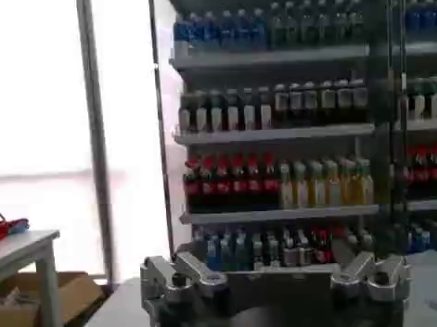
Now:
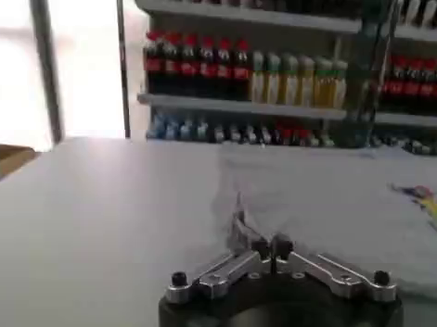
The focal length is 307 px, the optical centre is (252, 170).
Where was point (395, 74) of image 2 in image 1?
[419, 163]
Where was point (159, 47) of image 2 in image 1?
[196, 172]
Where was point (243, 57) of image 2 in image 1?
[271, 170]
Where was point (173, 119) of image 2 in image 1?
[213, 234]
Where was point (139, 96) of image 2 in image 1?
[181, 217]
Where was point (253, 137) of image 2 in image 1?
[291, 241]
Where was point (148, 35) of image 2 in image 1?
[187, 164]
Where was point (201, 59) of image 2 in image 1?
[234, 178]
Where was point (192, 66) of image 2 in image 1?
[226, 185]
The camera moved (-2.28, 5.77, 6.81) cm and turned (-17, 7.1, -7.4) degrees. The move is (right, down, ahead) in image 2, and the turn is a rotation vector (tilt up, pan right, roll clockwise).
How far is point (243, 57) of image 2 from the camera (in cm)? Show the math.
In image 1: (271, 170)
Lens distortion: small
Corrected for the turn = (271, 170) rotated by (17, -7.1, 7.4) degrees = (239, 76)
Disparity in y = 76 - 57 = 19 px
Pixels from centre = 76 - 170 = -94 px
Depth = (focal length * move down - pixels from centre * move ahead) / disparity = (307 * 5.77 - (-94) * 6.81) / 19 = (1771.39 - (-640.14)) / 19 = 2411.53 / 19 = 126.9 cm
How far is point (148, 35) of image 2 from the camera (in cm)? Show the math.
In image 1: (187, 164)
Lens distortion: small
Corrected for the turn = (187, 164) rotated by (17, -7.1, 7.4) degrees = (148, 56)
Disparity in y = 56 - 35 = 21 px
Pixels from centre = 56 - 170 = -114 px
Depth = (focal length * move down - pixels from centre * move ahead) / disparity = (307 * 5.77 - (-114) * 6.81) / 21 = (1771.39 - (-776.34)) / 21 = 2547.73 / 21 = 121.3 cm
